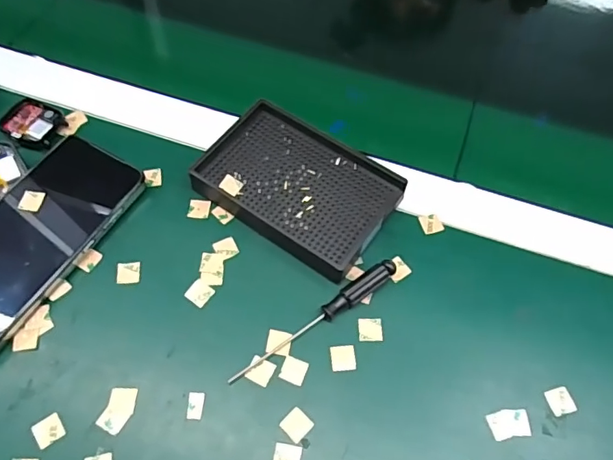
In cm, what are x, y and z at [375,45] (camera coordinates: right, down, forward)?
(15.6, -42.0, 114.3)

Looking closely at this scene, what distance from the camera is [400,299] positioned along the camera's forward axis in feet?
1.141

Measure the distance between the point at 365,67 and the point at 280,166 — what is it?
87.2 cm

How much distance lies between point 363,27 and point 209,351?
3.217 ft

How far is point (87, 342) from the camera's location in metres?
0.327

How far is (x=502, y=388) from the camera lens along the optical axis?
322mm

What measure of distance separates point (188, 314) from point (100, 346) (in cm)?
5.9

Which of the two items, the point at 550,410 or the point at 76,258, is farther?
the point at 76,258

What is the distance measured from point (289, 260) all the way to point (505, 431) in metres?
0.175

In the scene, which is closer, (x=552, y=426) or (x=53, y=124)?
(x=552, y=426)

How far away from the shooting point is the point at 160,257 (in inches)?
14.07

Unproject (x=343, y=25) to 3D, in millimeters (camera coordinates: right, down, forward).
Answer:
(83, -460, 1132)

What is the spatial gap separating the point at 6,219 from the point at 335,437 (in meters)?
0.271

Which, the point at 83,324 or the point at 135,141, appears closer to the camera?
the point at 83,324

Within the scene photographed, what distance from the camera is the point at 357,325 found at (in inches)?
13.25

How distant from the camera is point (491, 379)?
32.5 centimetres

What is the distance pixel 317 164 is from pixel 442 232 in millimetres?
106

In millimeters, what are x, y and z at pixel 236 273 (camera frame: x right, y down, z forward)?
(-50, 30, 354)

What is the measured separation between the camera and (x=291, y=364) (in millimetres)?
323

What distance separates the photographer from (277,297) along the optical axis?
344 millimetres

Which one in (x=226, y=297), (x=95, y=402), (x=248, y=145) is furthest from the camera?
(x=248, y=145)

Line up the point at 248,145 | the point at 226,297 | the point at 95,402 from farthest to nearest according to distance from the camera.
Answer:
1. the point at 248,145
2. the point at 226,297
3. the point at 95,402

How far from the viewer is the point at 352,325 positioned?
0.336 meters
